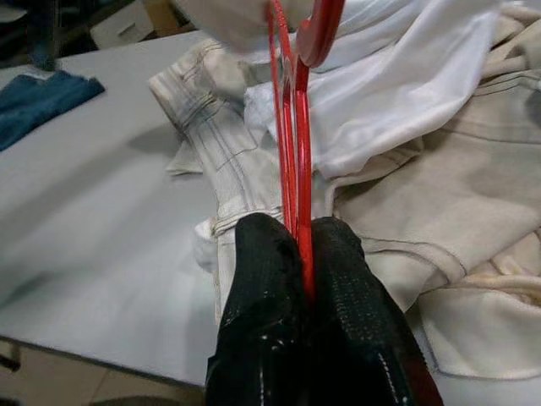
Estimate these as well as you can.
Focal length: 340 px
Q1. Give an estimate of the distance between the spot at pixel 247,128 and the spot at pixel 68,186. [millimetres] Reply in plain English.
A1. It comes to 229 millimeters.

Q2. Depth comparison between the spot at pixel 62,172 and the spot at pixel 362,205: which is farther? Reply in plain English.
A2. Farther: the spot at pixel 62,172

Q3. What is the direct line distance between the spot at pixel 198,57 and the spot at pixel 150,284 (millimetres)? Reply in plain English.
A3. About 228 millimeters.

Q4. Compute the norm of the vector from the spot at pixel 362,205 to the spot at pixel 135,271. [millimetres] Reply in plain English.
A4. Looks like 177 millimeters.

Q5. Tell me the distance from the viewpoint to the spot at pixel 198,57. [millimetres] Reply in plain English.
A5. About 346 millimeters from the camera.

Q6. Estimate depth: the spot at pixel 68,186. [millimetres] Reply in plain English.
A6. Roughly 387 millimeters from the viewpoint.

